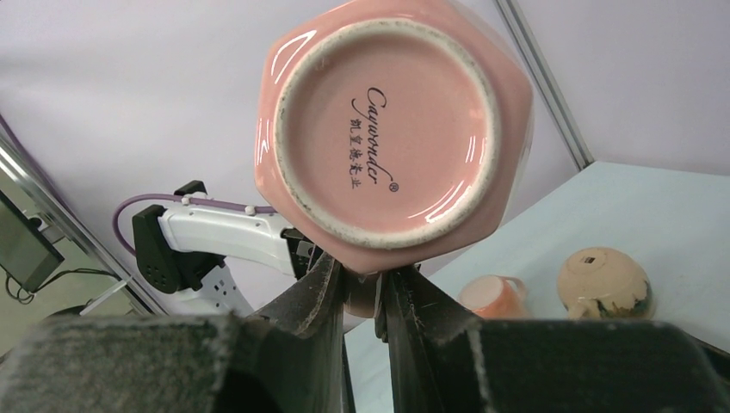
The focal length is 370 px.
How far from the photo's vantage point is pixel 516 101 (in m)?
0.08

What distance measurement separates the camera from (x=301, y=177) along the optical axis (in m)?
0.08

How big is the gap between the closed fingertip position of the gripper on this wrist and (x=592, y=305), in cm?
41.0

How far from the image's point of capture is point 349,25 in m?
0.07

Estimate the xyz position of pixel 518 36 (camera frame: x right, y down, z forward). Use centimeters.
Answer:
(33.3, -38.0, 81.3)

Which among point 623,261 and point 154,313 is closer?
point 623,261

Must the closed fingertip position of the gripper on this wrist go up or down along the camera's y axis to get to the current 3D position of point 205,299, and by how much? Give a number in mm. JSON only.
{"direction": "down", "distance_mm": 103}

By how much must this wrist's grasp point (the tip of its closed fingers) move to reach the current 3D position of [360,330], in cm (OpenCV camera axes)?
(-1.7, 25.6, 67.5)

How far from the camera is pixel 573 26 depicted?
686 mm

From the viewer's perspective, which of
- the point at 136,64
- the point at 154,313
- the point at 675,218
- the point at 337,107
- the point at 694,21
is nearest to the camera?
the point at 337,107

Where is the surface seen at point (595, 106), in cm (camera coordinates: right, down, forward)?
(46.7, -20.9, 75.4)

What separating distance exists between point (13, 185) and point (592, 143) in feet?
4.02

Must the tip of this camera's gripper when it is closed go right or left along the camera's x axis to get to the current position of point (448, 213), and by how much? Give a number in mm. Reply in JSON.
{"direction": "right", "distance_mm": 17}

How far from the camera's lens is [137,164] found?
0.76m

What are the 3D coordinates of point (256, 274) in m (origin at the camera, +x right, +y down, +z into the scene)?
(-0.262, 0.154, 0.864)

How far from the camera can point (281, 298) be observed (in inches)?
3.55

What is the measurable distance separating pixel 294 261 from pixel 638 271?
40.2cm

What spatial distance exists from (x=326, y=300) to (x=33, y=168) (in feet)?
3.08

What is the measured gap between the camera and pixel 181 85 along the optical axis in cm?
73.7

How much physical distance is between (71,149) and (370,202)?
2.959ft

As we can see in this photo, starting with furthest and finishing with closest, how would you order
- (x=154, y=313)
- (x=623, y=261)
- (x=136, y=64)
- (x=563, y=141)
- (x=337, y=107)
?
(x=563, y=141), (x=154, y=313), (x=136, y=64), (x=623, y=261), (x=337, y=107)

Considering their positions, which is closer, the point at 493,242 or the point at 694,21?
the point at 694,21

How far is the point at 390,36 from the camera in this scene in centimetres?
7.2

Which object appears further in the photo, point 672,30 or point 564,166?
point 564,166

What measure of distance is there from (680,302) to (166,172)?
2.918ft

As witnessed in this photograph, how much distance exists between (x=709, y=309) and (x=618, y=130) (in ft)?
1.42

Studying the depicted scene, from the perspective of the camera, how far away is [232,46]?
2.398ft
